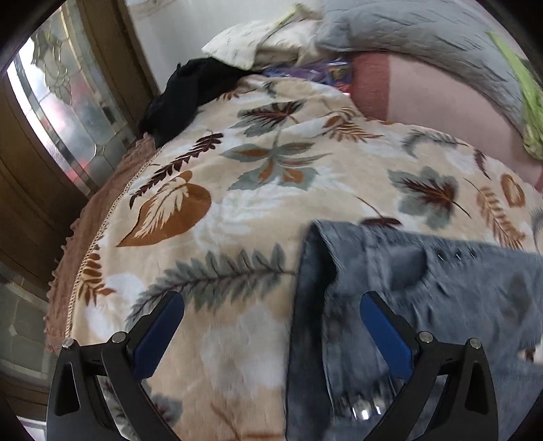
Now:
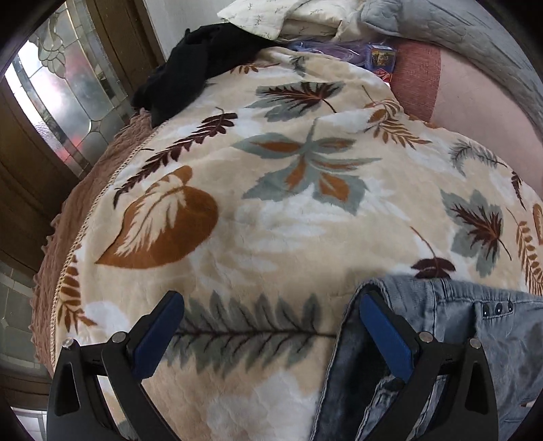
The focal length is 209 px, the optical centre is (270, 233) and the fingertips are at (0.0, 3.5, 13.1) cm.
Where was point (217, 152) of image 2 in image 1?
[208, 160]
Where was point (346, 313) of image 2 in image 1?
[301, 254]
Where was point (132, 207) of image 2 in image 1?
[146, 204]
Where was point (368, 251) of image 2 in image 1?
[317, 212]
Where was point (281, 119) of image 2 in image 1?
[257, 134]
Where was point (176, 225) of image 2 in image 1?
[181, 209]
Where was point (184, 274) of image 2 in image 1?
[188, 242]
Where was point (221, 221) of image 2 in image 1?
[213, 205]
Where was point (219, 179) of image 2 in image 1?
[211, 178]
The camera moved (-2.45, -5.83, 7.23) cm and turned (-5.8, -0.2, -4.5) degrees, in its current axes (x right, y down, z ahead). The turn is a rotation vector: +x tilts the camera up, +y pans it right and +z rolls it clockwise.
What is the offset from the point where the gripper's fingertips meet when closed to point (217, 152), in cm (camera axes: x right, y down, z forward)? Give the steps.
In image 1: (208, 160)
Lens distortion: too large to triangulate
Depth by eye ≈ 20.4 cm
Right of the camera ≈ -5.7 cm
Down from the camera ≈ -8.5 cm
Offset = (right, down, depth) − fingertips = (-5.7, -8.5, 20.4) − (0.0, 3.5, 13.1) = (-5.7, -12.0, 7.3) cm
Between the fingers? no
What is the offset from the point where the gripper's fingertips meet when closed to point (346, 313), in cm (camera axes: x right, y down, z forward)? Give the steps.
In image 1: (301, 254)
Lens distortion: too large to triangulate
Depth by eye ≈ 13.9 cm
Right of the camera ≈ 5.6 cm
Down from the camera ≈ 6.0 cm
Offset = (right, down, depth) − fingertips = (5.6, 6.0, 13.9) − (0.0, 3.5, 13.1) = (5.6, 2.5, 0.8) cm
Between the fingers? no
